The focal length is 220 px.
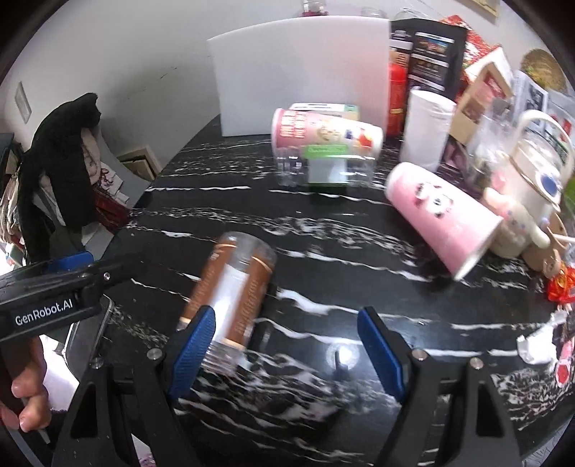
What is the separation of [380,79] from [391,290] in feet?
1.103

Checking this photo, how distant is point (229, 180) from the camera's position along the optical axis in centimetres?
34.5

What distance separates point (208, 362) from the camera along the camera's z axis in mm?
147

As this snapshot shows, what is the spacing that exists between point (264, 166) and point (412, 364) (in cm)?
35.3

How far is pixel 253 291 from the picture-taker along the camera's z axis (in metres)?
0.181

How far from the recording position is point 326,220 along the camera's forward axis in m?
0.270

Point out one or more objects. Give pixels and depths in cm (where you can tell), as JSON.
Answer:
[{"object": "pink cup", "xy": [442, 216], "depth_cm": 17.6}, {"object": "black marble table", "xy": [323, 230], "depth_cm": 26.2}, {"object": "white roll", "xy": [428, 129], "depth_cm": 24.1}, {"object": "cream kettle", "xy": [536, 169]}, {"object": "printed paper cup", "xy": [323, 133], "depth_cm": 28.9}, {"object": "clear bottle", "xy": [323, 169]}]

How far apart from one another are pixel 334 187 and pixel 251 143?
21.7cm

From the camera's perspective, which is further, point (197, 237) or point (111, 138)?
point (111, 138)

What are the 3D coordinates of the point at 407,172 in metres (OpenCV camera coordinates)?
(0.141, -0.087, 0.218)

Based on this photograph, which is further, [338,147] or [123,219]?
[123,219]

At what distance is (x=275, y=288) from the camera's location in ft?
0.746

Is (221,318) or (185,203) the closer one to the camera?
(221,318)

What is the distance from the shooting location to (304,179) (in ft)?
0.930

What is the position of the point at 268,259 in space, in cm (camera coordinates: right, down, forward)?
(-1.6, 1.0, 20.2)

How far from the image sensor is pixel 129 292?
0.805ft

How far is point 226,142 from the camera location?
0.434 metres

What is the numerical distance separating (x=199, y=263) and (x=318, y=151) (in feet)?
0.674
